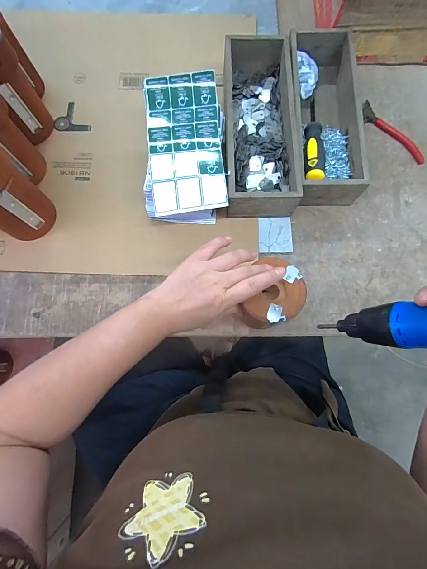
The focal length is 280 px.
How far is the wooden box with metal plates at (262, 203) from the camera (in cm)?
44.1
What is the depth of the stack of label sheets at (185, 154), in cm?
42.2
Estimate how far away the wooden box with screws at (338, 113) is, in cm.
45.0
